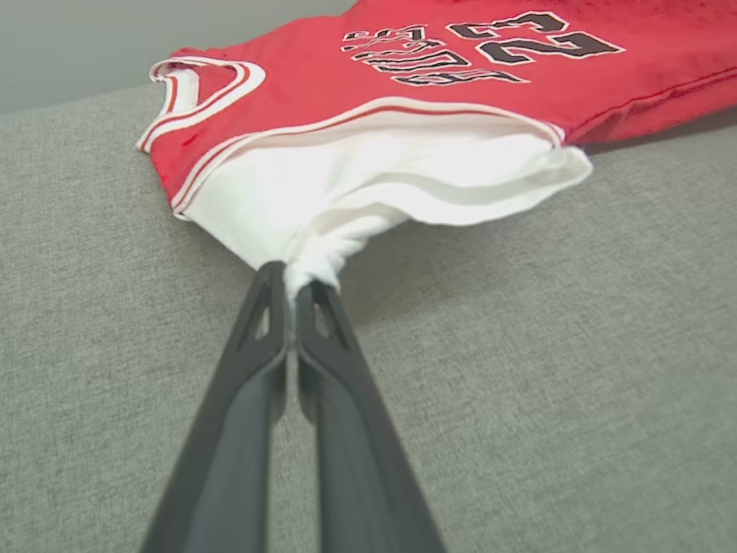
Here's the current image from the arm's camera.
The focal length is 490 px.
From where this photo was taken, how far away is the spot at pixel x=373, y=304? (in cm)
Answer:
Approx. 19.2 centimetres.
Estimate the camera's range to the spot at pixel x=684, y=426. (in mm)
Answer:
Approx. 179 millimetres.
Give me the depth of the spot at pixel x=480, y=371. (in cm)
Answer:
Approx. 18.1 centimetres.
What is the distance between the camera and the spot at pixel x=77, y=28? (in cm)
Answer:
Approx. 42.7 centimetres.
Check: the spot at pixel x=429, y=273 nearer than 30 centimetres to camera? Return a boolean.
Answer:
True
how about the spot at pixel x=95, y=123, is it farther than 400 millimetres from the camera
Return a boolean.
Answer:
False
